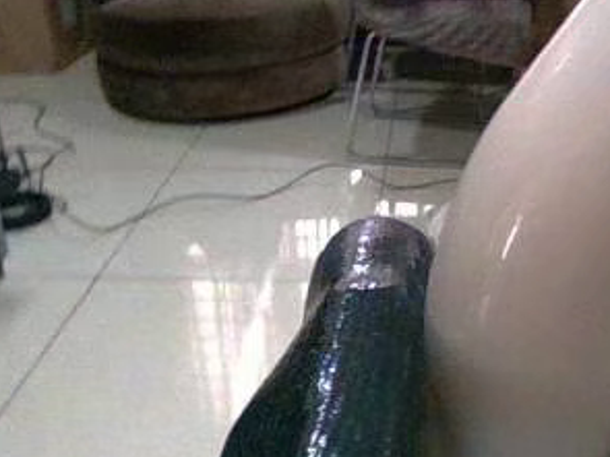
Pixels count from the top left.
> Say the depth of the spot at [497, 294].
0.064 metres
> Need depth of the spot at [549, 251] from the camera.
0.060 metres
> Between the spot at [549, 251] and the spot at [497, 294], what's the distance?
0.006 metres
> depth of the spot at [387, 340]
0.070 metres
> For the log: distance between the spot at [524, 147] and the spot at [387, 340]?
0.020 metres
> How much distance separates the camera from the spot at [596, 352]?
0.061 metres
